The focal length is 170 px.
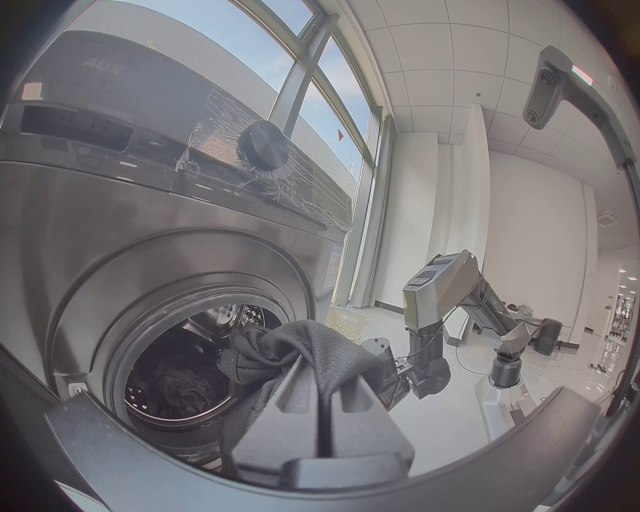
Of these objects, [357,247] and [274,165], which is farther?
[357,247]

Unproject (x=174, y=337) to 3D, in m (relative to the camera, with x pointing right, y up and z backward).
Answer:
(-0.385, -0.218, -0.347)

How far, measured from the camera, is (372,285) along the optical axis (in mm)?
2254

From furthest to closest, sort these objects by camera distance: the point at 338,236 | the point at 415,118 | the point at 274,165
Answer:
the point at 415,118
the point at 338,236
the point at 274,165

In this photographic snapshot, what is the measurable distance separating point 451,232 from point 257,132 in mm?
2633

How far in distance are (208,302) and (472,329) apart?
2349mm

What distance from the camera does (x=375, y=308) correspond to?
7.345ft

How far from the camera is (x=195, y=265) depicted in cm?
15.3

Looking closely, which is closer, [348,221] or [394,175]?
[348,221]

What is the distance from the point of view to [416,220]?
2141 millimetres

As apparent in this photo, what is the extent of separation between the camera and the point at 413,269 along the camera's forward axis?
6.961ft

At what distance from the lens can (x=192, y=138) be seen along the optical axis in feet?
0.357

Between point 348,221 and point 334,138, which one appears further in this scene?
point 334,138

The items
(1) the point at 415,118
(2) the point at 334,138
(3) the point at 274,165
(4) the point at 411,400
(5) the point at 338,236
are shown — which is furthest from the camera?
(1) the point at 415,118

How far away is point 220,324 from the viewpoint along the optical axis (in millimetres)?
507

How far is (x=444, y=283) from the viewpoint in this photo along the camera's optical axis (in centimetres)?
23.6

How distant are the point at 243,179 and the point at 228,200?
2.8 centimetres

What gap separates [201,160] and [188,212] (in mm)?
48

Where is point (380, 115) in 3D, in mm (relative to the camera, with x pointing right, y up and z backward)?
(884, 2045, -2007)

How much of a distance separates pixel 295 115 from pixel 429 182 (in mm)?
2147

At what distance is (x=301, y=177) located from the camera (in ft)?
0.813

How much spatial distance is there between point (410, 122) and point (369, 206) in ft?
5.559

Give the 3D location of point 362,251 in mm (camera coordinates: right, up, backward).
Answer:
(536, 52, -2135)
